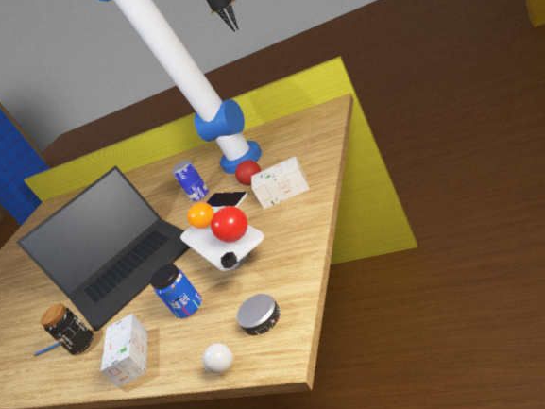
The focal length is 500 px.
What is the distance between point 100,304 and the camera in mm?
1310

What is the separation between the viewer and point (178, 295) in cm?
108.1

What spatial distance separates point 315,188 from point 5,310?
3.513ft

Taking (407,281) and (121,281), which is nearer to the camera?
(121,281)

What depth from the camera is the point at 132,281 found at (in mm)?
1326

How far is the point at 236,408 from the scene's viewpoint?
1.808 meters

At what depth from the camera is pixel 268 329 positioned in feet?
3.156

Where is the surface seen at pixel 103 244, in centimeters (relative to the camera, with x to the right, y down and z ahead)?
(-50.1, 11.8, 146.5)

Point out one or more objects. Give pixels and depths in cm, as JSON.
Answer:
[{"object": "jar", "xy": [66, 329], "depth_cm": 115.7}, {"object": "box", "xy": [125, 350], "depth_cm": 102.2}]

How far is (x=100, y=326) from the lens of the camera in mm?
1240

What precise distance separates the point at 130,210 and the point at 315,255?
68.0 cm

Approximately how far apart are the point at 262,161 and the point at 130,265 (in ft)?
1.667

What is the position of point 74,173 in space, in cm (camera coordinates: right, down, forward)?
(-86.2, -13.5, 214.8)

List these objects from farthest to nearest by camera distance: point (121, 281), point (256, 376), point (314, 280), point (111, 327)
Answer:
point (121, 281) > point (111, 327) > point (314, 280) > point (256, 376)

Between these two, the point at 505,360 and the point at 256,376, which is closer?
the point at 256,376

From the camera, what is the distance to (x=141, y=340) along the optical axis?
1090 millimetres

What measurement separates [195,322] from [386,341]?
0.893m

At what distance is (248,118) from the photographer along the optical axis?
1.811 meters
